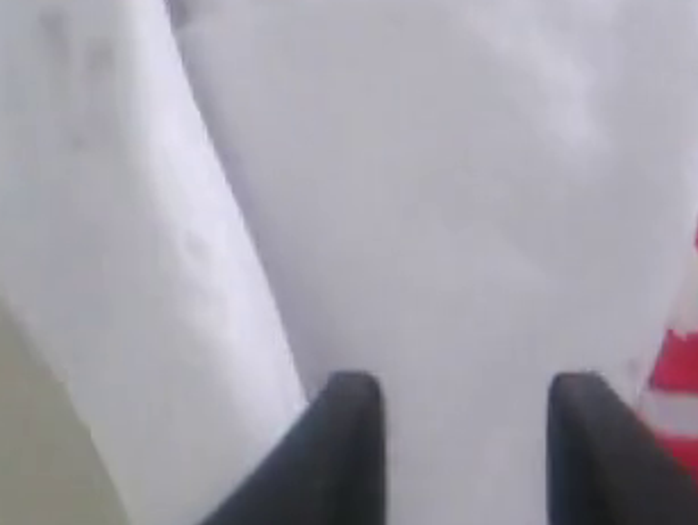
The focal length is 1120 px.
**For this image, determine the depth of the point at 478,292. Answer in inches. No need to be exact. Answer in a sentence.**
I'd say 8 inches.

**For this image, determine the depth of the point at 426,392. Answer in inches. No need to be exact. Answer in a sentence.**
I'd say 8 inches.

**For this image, determine the depth of the point at 271,426. Answer in inches. No need to be exact. Answer in a sentence.**
I'd say 8 inches.

**For this image, determine the depth of the point at 637,246. Answer in inches. No need to be exact. Answer in a sentence.**
I'd say 8 inches.

